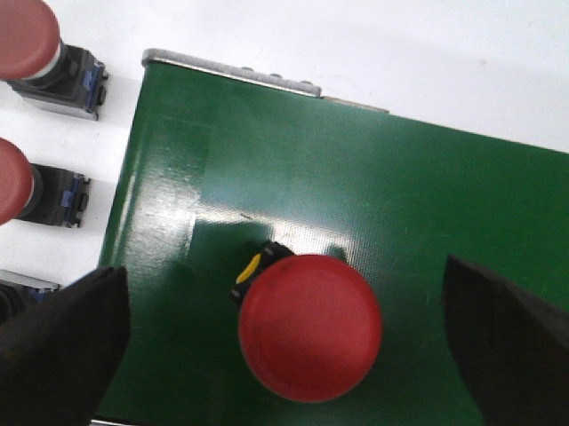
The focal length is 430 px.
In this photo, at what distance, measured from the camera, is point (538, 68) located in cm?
28.4

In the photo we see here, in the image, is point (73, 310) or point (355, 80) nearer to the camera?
point (73, 310)

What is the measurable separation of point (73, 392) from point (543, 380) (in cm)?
7.8

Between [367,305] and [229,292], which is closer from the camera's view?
[367,305]

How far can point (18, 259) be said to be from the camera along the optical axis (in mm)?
239

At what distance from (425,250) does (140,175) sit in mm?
128

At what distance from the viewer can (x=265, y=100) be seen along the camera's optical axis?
0.192 metres

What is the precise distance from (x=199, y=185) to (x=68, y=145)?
0.357 ft

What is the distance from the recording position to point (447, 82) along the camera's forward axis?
0.277 metres

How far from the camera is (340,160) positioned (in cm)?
19.4

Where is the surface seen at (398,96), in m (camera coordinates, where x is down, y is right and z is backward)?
(-0.061, 0.071, -0.273)

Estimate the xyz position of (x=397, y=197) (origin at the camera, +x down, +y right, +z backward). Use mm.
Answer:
(2, 50, -195)

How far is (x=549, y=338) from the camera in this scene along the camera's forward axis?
0.227 feet

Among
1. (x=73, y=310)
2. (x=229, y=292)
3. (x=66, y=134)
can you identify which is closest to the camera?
(x=73, y=310)

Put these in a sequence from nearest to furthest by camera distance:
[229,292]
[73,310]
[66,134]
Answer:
1. [73,310]
2. [229,292]
3. [66,134]

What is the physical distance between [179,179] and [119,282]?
9.7cm

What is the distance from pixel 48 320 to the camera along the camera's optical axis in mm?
70

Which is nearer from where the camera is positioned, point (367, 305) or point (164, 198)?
point (367, 305)

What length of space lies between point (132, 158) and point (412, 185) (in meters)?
0.123

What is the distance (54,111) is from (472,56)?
0.834 ft

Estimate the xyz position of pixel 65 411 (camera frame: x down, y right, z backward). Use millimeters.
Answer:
(36, -37, -73)

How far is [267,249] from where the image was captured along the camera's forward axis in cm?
18.5

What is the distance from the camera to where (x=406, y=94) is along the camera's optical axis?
0.274 m
